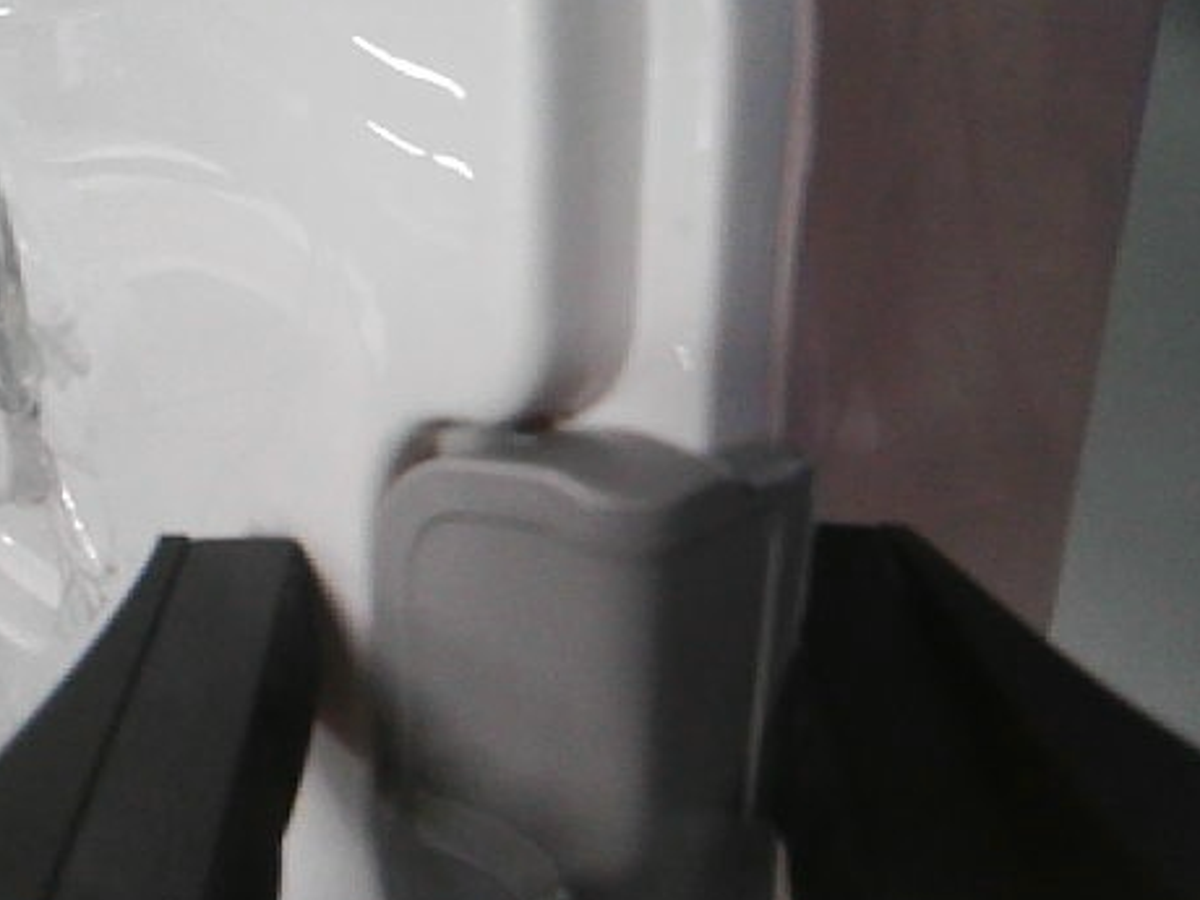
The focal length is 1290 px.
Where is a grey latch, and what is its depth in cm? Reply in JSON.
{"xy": [588, 593], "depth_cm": 8.4}
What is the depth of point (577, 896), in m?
0.10
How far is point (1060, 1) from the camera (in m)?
0.12
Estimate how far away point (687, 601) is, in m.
0.08
